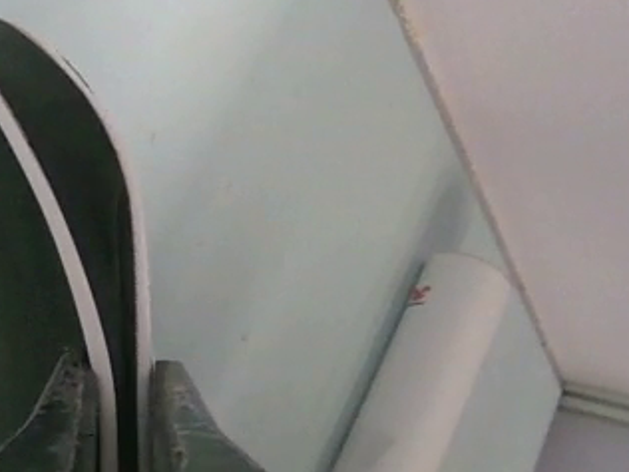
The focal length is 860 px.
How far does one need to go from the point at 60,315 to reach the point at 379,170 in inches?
18.96

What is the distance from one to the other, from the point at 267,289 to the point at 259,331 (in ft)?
0.084

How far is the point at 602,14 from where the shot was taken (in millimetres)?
576

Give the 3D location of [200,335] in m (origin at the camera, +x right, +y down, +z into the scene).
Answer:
(-0.065, 0.055, 0.473)

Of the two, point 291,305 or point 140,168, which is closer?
point 140,168

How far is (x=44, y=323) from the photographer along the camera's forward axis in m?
0.152

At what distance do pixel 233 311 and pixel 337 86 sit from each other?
0.160 metres

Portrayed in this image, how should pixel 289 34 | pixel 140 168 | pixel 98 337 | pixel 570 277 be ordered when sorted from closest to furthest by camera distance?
pixel 98 337 → pixel 140 168 → pixel 289 34 → pixel 570 277

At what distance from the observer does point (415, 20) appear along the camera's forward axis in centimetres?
63.8

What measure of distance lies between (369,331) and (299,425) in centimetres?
9.7

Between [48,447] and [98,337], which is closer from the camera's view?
[48,447]

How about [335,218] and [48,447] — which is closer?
[48,447]

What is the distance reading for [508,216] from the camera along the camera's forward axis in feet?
2.663

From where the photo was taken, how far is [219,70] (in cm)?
45.6

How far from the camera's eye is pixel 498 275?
25.66 inches

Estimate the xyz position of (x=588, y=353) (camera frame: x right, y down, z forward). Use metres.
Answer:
(0.287, 0.129, 0.994)

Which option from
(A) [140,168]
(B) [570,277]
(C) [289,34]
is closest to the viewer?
(A) [140,168]

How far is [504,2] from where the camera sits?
0.595 meters

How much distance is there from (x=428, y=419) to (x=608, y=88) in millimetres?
254

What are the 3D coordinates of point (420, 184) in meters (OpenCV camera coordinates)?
(0.075, -0.038, 0.670)

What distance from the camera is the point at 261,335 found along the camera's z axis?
0.523 meters

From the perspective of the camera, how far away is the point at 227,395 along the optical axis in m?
0.502

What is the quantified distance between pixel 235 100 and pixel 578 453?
30.10 inches
